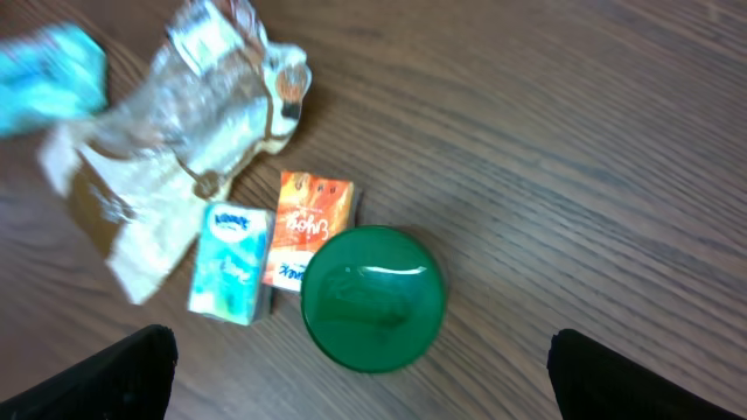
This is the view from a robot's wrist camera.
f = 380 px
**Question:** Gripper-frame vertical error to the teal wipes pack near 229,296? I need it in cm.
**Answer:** 8.1 cm down

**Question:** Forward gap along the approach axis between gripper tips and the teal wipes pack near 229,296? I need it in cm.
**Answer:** around 12.5 cm

